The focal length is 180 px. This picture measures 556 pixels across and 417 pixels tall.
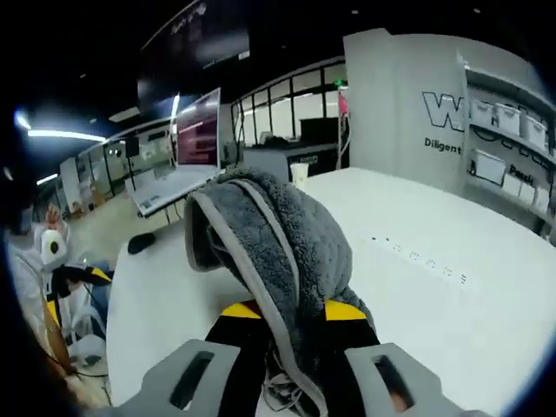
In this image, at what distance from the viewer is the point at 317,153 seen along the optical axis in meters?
2.423

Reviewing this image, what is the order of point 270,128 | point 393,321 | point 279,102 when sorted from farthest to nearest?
point 270,128 → point 279,102 → point 393,321

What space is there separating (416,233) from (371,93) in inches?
96.11

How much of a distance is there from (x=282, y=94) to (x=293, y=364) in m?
5.097

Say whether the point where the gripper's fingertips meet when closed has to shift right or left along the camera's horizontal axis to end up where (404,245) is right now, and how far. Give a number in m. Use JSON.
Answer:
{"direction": "right", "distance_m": 0.249}

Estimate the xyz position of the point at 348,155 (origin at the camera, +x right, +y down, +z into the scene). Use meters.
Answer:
(0.918, -0.926, 2.564)

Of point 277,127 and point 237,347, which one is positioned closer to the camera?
point 237,347

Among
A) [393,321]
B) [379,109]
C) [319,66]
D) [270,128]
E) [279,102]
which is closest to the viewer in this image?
[393,321]

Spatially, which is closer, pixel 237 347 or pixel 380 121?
pixel 237 347

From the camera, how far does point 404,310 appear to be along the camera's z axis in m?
0.210

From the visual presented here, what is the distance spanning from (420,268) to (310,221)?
31.7 cm

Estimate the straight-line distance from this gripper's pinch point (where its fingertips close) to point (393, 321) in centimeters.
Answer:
18.3

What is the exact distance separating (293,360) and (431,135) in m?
2.625

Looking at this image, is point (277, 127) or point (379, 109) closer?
point (379, 109)

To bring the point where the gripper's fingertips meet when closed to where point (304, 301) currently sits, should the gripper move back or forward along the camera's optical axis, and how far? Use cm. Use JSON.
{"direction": "back", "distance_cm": 4.3}

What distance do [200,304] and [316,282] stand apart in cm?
26.1

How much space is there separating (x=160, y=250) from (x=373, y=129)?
2.644 meters

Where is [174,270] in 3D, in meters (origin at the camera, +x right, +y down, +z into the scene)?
(-0.248, 0.118, 0.333)

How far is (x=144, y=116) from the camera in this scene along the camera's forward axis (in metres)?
2.975

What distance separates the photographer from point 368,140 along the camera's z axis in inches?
88.66

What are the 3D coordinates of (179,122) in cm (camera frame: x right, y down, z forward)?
(-42.3, -36.8, 55.5)

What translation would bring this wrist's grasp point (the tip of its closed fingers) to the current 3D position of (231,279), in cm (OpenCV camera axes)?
(-11.5, 6.1, 18.6)

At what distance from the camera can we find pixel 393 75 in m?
1.575

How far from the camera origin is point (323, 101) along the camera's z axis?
3.256m

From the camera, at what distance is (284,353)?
7.0 centimetres

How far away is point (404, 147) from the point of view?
1964mm

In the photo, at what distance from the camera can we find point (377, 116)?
201.8cm
